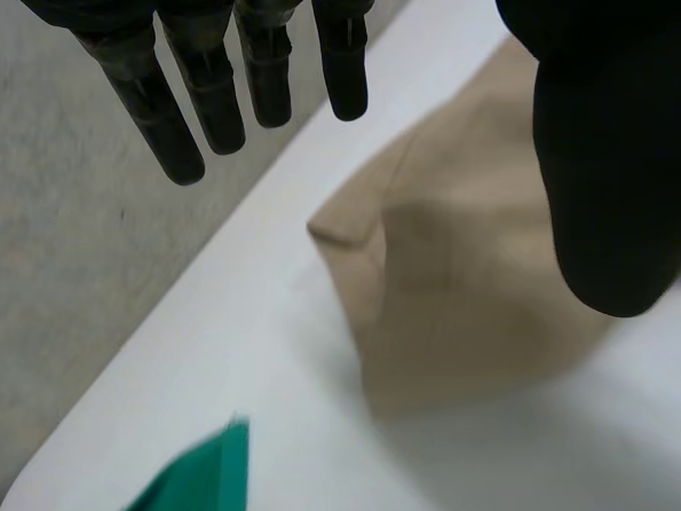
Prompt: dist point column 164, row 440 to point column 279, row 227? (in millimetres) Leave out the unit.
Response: 232

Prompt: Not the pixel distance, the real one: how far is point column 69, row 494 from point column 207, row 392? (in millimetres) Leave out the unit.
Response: 194

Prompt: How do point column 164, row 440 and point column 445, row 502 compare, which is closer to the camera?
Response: point column 445, row 502

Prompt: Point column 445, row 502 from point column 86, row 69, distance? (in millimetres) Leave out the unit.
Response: 531

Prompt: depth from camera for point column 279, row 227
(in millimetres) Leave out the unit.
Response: 488

